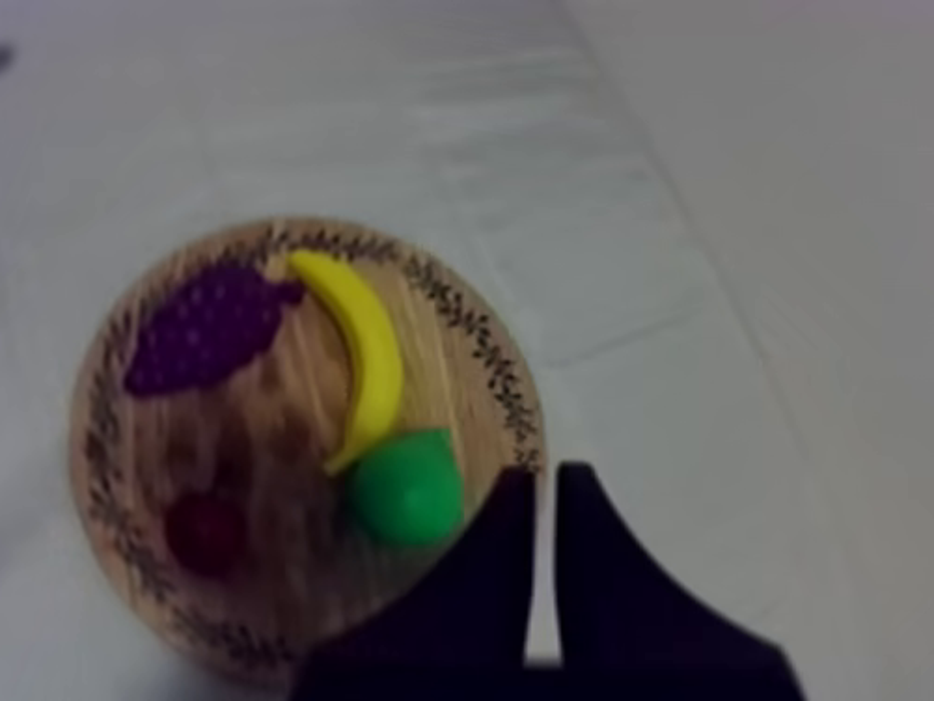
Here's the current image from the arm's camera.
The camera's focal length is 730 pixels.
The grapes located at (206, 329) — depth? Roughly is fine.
37 cm.
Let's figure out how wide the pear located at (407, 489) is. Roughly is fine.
6 cm.
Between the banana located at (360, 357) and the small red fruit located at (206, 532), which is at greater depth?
The banana.
